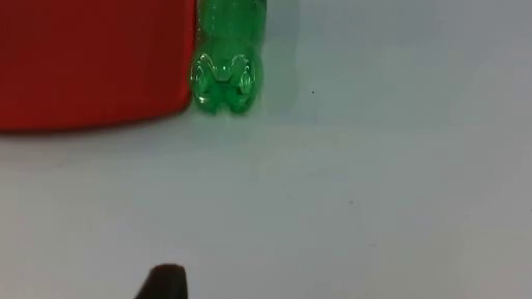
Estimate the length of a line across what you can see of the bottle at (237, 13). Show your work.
Actual span ≈ 5.7 cm
Edge pixels: (198, 11), (264, 15)
Apparent span = √((264 − 198)² + (15 − 11)²) = 66 px
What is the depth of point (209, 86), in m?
0.492
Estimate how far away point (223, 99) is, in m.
0.499
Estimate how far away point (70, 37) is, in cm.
58.8
